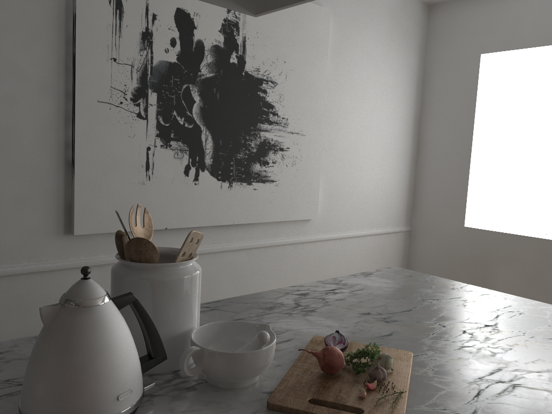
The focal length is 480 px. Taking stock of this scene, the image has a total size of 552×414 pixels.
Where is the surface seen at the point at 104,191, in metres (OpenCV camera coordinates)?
(-0.78, -0.07, 2.17)

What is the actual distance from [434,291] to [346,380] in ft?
2.60

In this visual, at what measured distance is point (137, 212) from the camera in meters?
1.01

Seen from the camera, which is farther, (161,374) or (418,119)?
(418,119)

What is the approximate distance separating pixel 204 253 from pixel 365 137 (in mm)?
1510

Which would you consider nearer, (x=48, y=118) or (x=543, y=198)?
(x=48, y=118)

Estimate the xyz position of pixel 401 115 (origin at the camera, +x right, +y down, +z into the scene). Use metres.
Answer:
(0.97, -0.71, 3.67)

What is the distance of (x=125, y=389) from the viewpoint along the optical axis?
27.4 inches

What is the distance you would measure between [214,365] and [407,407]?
1.11 feet

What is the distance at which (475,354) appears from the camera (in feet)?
3.49

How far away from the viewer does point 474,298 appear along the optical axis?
1516 mm

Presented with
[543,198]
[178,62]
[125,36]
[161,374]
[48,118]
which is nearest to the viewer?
[161,374]

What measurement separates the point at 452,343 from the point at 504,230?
8.75ft

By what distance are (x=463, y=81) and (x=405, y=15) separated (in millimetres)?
653

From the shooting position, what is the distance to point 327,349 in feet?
2.95

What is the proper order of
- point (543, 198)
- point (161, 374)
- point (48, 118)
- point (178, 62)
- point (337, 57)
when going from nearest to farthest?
point (161, 374)
point (48, 118)
point (178, 62)
point (337, 57)
point (543, 198)

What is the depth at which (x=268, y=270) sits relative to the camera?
9.64 feet

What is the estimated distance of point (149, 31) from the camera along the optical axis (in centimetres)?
222

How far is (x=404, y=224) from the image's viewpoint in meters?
3.86

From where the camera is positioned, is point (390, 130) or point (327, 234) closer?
point (327, 234)

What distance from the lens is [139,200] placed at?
2281 millimetres

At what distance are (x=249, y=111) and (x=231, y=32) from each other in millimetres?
420

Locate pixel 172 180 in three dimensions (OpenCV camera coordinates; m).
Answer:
(-0.52, -0.13, 2.39)
